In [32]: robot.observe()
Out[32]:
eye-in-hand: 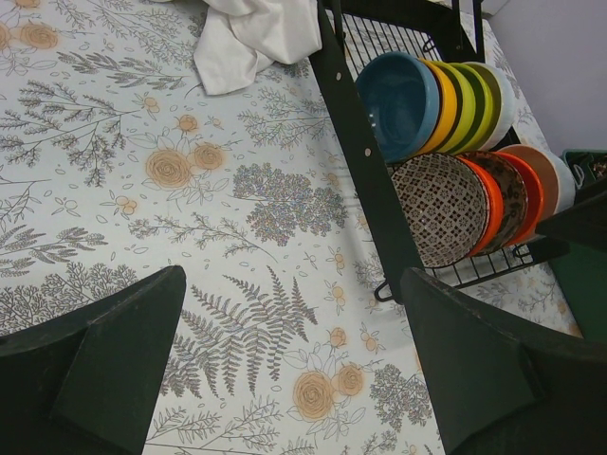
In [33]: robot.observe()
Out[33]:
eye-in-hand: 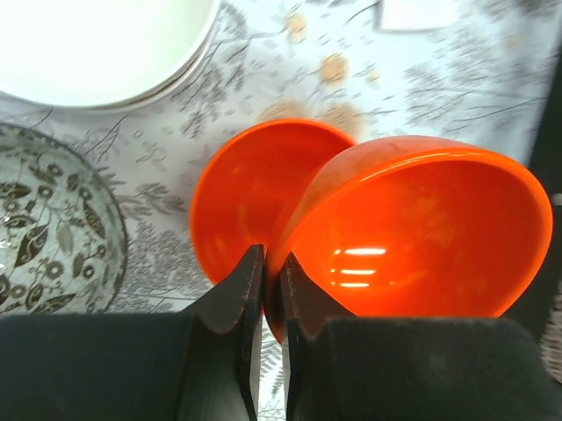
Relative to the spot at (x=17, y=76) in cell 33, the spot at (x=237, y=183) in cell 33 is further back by 8.0 centimeters.
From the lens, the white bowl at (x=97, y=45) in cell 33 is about 20.4 centimeters away.
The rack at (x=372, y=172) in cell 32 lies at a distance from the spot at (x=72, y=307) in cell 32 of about 28.3 centimeters.
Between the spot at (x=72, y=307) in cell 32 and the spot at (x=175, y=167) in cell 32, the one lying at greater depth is the spot at (x=175, y=167) in cell 32.
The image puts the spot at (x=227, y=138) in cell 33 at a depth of 23.1 centimeters.
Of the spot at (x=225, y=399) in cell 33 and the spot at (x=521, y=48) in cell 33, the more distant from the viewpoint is the spot at (x=521, y=48) in cell 33.
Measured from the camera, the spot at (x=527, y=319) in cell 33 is 23.5 centimeters away.
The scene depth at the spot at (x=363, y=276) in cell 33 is 18.0 centimeters.
